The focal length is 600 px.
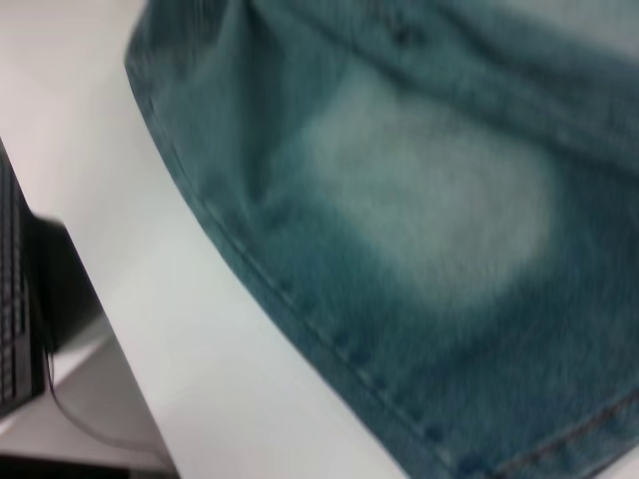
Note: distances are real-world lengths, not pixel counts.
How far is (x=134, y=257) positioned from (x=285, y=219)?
0.13m

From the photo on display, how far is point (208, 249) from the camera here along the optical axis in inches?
15.56

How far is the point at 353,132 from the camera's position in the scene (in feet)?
1.18

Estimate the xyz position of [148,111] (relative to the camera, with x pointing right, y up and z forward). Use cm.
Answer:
(-13.9, 10.2, 47.7)

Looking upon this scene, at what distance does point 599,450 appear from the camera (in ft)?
0.78

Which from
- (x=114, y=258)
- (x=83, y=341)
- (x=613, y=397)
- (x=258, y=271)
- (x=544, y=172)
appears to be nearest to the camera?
(x=613, y=397)

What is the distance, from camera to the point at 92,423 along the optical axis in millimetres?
823

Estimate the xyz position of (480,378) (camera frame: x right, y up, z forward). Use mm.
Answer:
(69, -62, 271)

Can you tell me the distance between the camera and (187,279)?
0.39 meters

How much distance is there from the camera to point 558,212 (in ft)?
0.92

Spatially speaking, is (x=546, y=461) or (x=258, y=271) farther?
(x=258, y=271)

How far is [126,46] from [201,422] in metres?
0.36

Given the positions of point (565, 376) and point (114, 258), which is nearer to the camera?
point (565, 376)

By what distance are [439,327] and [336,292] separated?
0.06m

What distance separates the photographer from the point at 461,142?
12.66 inches

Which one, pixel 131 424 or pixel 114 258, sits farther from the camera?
pixel 131 424

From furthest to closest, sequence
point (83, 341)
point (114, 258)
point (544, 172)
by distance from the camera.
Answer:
1. point (83, 341)
2. point (114, 258)
3. point (544, 172)

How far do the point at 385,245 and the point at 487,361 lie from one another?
0.08m

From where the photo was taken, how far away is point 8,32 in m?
0.70

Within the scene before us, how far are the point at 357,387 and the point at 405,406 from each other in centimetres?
2.8

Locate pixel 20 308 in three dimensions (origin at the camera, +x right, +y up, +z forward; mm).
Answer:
(-363, -81, 727)

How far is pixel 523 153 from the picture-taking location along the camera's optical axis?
0.30 metres

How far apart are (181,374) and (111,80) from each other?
0.984 ft
